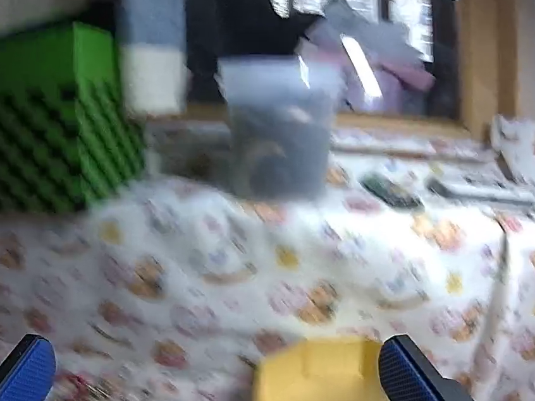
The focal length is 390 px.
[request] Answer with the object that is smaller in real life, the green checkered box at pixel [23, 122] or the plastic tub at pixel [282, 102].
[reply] the plastic tub
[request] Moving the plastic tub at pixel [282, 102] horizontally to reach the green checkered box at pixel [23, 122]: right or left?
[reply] left
